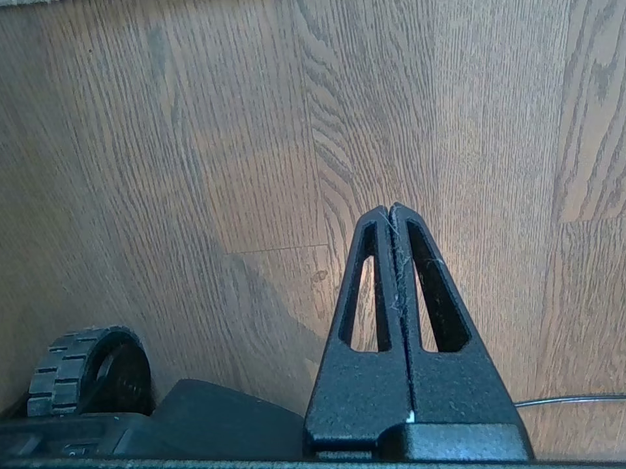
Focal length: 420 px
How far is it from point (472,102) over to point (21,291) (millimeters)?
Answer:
They're about 569 mm apart.
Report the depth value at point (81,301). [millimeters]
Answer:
546 mm or so.
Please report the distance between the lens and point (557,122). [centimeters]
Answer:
39.5 cm or so.
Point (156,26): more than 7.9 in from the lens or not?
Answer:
Yes.
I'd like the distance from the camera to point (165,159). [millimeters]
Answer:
That's 460 mm.
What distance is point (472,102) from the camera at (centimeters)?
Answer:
Point (472,102) sits about 39.8 cm away.
